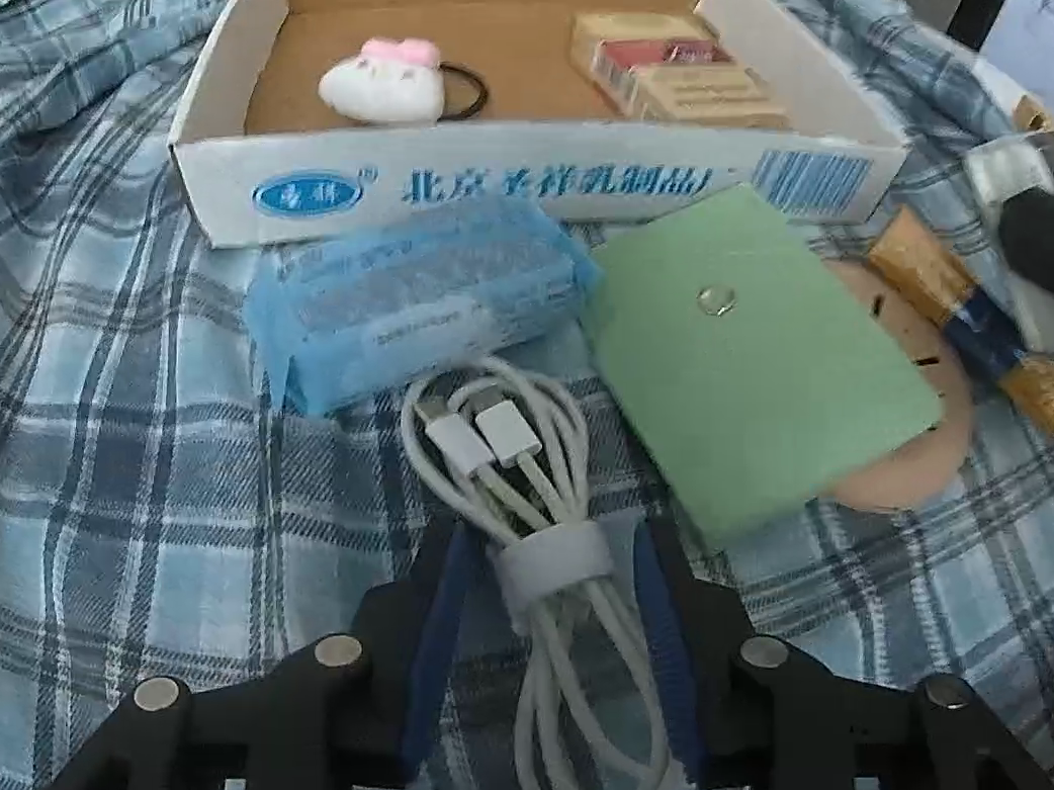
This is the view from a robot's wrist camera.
With columns numbered from the right edge, is the column shift that would bring the plaid shirt seen at (30, 483) to the centre positive or negative?
=> negative
Which side of the tissue pack seen at (350, 318) do I nudge, left or right, so it ends up farther from the middle of the image?
=> right
